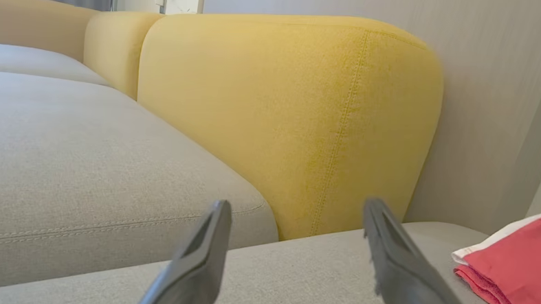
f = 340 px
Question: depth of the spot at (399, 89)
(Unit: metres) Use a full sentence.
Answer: In this image, the depth of the spot at (399, 89) is roughly 0.576 metres.

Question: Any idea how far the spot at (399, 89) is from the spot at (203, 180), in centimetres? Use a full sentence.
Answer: The spot at (399, 89) and the spot at (203, 180) are 36.8 centimetres apart.

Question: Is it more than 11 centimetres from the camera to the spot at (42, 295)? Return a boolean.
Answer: True

